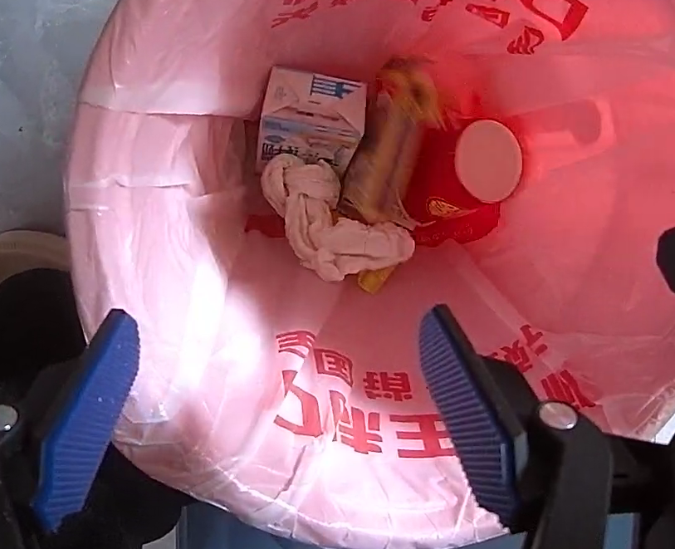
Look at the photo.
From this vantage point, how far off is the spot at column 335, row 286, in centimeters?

Its depth is about 33.0 centimeters.

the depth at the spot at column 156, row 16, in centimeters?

Close to 11.6 centimeters.

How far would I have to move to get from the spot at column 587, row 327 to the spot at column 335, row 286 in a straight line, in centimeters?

Roughly 15.9 centimeters.

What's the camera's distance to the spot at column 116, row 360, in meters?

I'd say 0.102 meters.

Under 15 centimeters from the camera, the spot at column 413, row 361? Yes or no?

no

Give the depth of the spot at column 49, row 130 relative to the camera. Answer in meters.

It's roughly 0.363 meters from the lens.

